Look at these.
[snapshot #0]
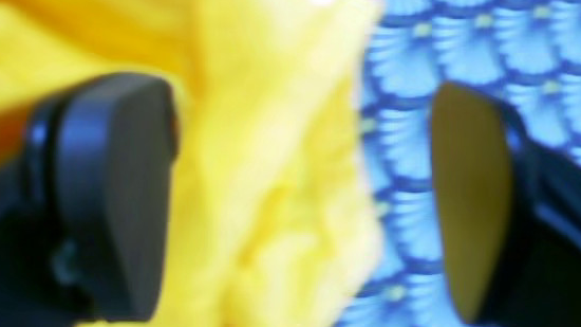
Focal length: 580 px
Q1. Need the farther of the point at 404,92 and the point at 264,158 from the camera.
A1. The point at 404,92

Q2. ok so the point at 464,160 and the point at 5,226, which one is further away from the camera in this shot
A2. The point at 464,160

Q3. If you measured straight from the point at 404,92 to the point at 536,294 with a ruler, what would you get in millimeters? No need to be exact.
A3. About 125 millimeters

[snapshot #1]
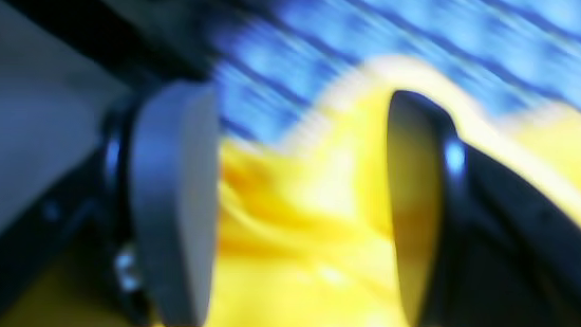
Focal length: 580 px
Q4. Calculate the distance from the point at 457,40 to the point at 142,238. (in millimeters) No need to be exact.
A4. About 197 millimeters

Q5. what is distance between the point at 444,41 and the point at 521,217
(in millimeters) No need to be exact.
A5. About 188 millimeters

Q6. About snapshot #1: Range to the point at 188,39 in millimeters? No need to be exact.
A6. About 299 millimeters

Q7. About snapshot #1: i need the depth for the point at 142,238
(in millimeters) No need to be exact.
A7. About 92 millimeters

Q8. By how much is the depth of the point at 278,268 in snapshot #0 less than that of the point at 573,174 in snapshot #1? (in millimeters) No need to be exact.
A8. 71 millimeters

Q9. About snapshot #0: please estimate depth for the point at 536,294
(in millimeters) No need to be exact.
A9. About 83 millimeters

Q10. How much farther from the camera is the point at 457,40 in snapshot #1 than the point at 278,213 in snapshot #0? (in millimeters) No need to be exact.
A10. 92 millimeters

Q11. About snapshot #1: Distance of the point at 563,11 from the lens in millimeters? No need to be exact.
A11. About 238 millimeters

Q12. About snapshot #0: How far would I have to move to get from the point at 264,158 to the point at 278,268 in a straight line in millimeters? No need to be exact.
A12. About 30 millimeters

